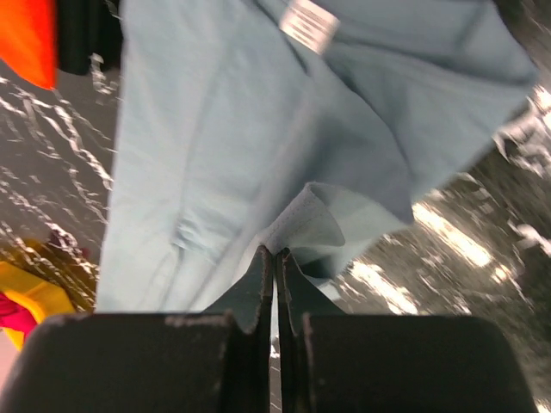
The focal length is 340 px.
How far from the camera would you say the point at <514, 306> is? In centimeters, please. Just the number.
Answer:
21.9
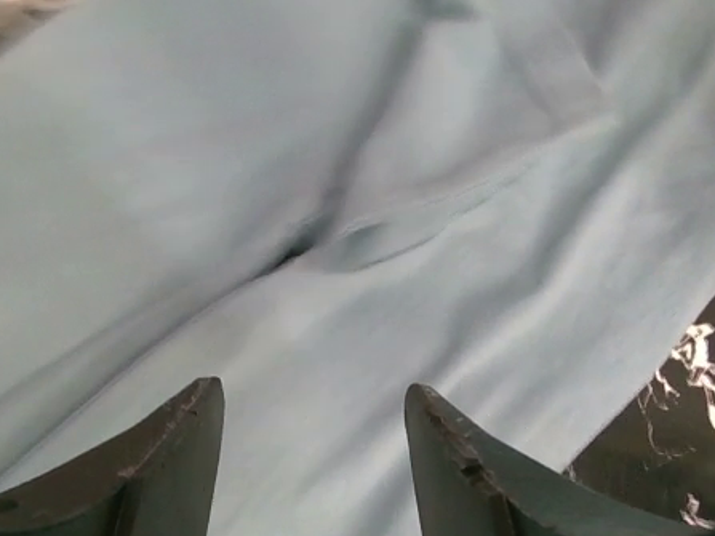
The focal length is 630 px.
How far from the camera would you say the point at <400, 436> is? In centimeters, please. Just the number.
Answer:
22.8
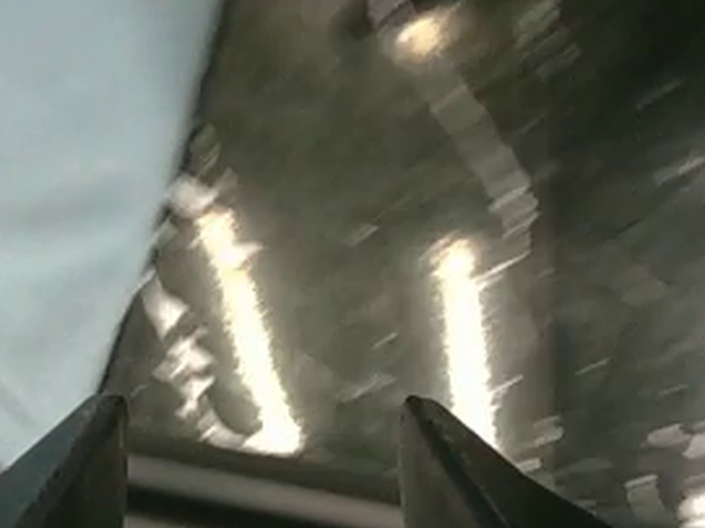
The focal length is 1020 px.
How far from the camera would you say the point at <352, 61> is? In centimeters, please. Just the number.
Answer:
16.9
